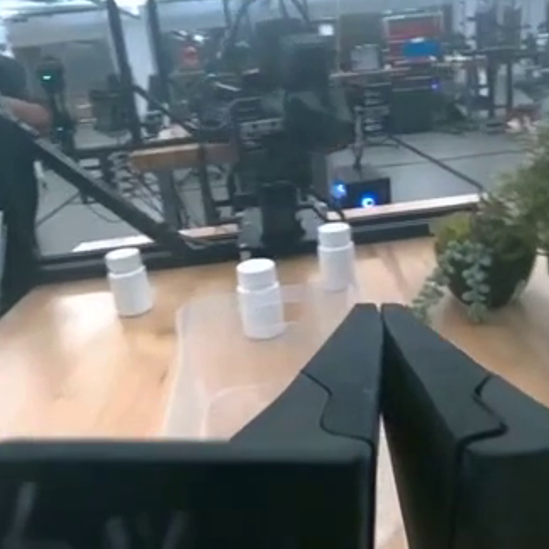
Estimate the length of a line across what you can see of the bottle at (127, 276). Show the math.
True size ≈ 7.4 cm
Opposite edges: (121, 250), (137, 314)
Size in the image = √((137 - 121)² + (314 - 250)²) = 66 px
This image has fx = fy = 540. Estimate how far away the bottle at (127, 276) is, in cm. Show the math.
Depth = focal length × true size / size in the image = 540 × 7.4 / 66 = 60.5 cm
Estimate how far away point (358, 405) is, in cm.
6.4
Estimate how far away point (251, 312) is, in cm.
43.6
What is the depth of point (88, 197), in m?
0.703
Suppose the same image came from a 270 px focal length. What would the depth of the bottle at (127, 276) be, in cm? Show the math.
Depth = focal length × true size / size in the image = 270 × 7.4 / 66 = 30.3 cm
